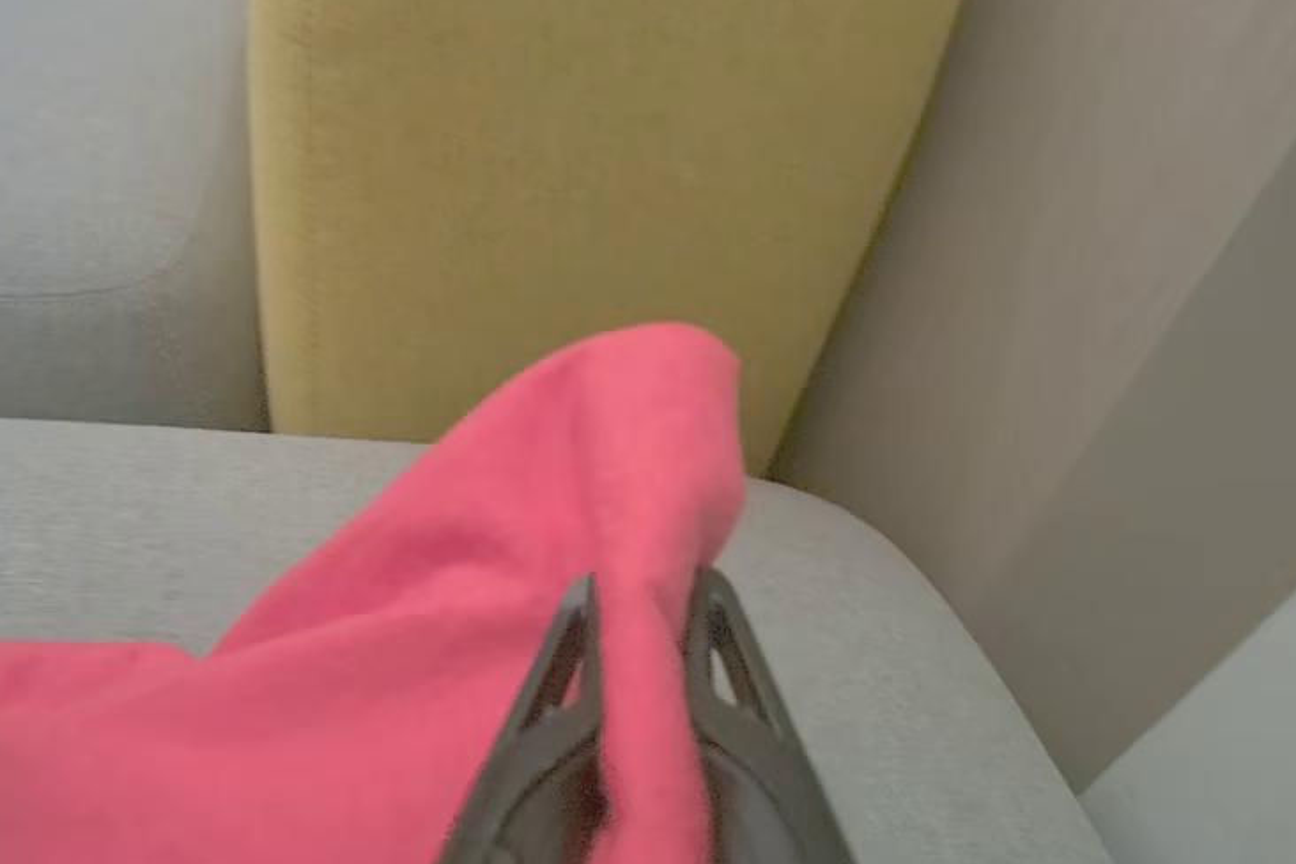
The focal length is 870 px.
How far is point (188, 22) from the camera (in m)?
0.689
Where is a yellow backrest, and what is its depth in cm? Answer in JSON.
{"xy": [602, 87], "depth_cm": 36.1}
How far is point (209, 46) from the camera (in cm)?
66.5
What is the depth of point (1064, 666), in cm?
49.1
